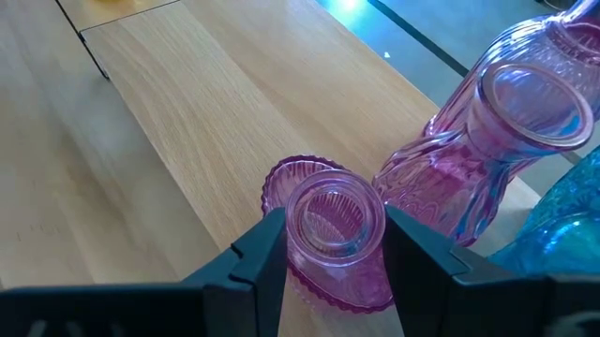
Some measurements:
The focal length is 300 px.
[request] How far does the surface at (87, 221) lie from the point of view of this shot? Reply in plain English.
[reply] Depth: 214 mm.
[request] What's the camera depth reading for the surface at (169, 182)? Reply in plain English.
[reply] Roughly 235 mm.
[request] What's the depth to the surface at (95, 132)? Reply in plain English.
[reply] Roughly 249 mm from the viewpoint.
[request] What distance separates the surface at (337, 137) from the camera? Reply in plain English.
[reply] It's roughly 220 mm from the lens.
